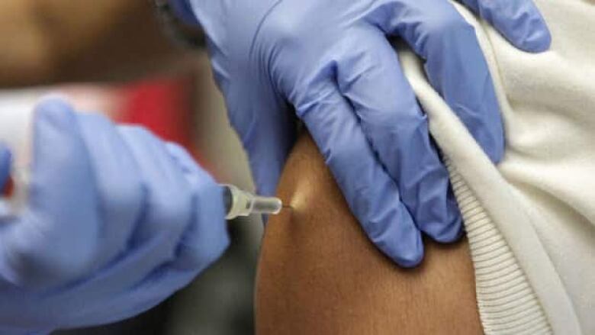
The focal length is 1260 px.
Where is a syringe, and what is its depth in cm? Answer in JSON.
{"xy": [248, 203], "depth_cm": 51.5}
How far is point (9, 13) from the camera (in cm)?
61.1
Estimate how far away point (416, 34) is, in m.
0.578
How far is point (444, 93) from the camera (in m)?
0.572
